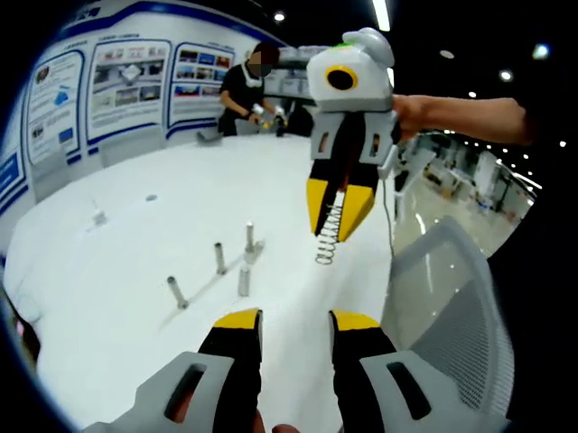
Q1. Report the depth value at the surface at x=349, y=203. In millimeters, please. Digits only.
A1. 143

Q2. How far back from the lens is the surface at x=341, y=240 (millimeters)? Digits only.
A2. 145

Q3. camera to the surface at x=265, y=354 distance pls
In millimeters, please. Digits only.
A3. 184

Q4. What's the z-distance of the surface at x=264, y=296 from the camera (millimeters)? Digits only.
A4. 258

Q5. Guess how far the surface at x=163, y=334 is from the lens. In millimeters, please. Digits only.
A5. 169

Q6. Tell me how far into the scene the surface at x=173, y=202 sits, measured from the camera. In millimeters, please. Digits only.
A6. 425

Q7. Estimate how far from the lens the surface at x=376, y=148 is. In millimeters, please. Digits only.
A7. 148

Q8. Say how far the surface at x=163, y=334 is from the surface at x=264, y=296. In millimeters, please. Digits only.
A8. 155

